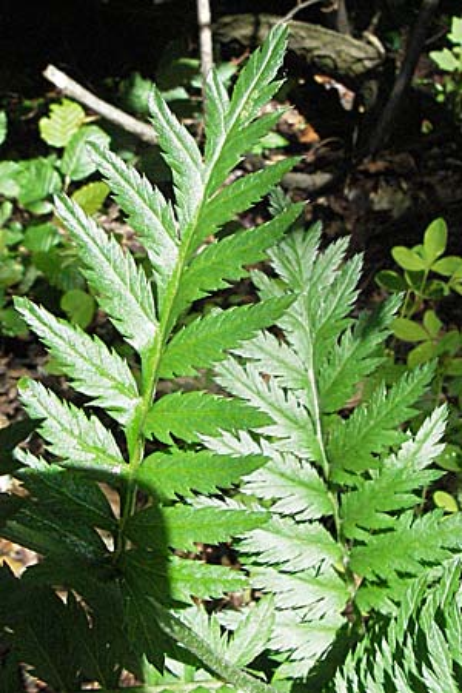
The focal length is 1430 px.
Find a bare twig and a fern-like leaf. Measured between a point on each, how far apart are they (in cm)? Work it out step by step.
Bare twig: at (99, 105), depth ≈ 87.4 cm
Fern-like leaf: at (113, 277), depth ≈ 50.0 cm
Offset across the image ≈ 13.0 cm
Depth offset = 87.4 - 50.0 = 37.4 cm
Total distance = √(offset across the image² + depth offset²) = √(13.0² + 37.4²) = 39.6 cm
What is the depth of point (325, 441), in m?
0.568
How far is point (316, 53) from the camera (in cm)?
97.4
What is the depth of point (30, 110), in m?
1.046
